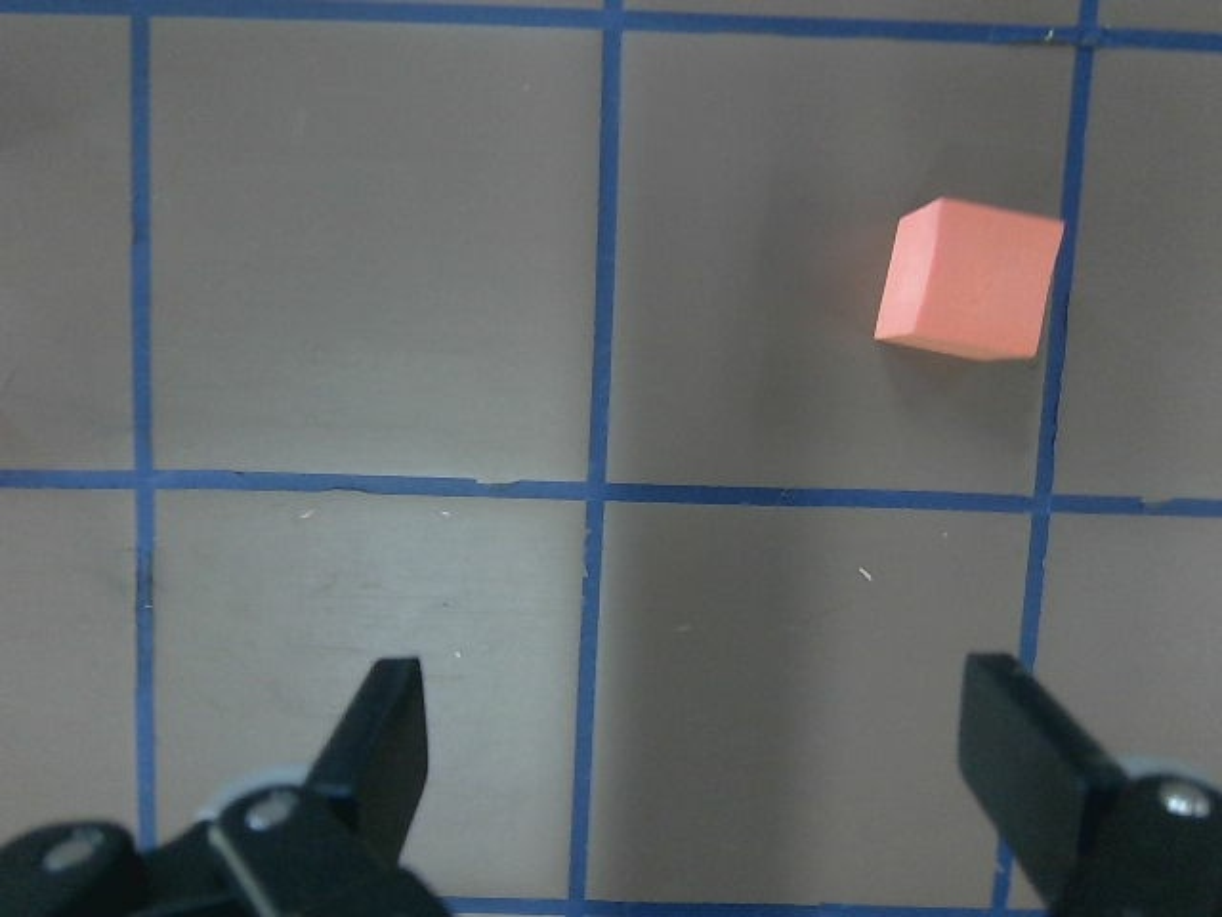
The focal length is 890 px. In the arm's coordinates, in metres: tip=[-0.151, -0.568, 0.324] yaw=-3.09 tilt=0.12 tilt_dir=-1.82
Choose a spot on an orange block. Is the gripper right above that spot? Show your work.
Orange block: pixel (969, 277)
Where the gripper would land: (642, 471)
Error right in the image ≈ 0.149 m
Error up in the image ≈ 0.093 m
Image right, in the arm's axes = (cos(yaw), sin(yaw)) = (cos(-3.09), sin(-3.09)) = (-0.999, -0.052)
Image up, in the arm's axes = (-sin(yaw), cos(yaw)) = (0.052, -0.999)
Move = error right * image right + error up * image up = 0.149 * (-0.999, -0.052) + 0.093 * (0.052, -0.999) = (-0.144, -0.101) m
Target = tip + move = (-0.151, -0.568) + (-0.144, -0.101) = (-0.295, -0.669) m
Length of the move = sqrt((-0.144)^2 + (-0.101)^2) = 0.176 m
Lined up (within 0.02 m)? 0.176 >= 0.02, so no
